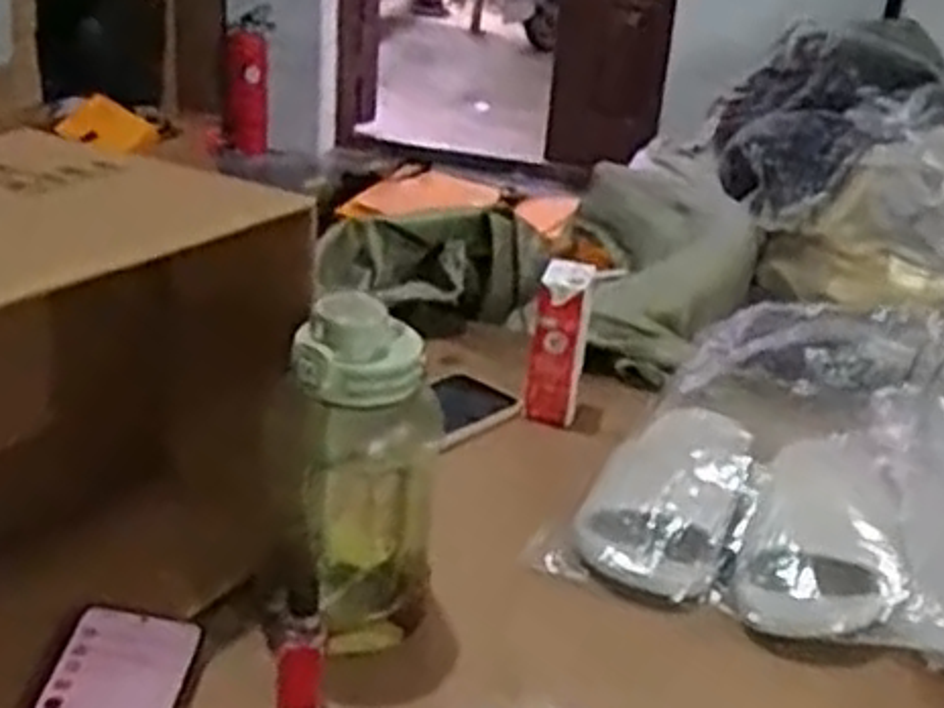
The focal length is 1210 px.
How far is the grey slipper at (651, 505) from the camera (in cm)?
90.7
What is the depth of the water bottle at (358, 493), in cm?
73.1
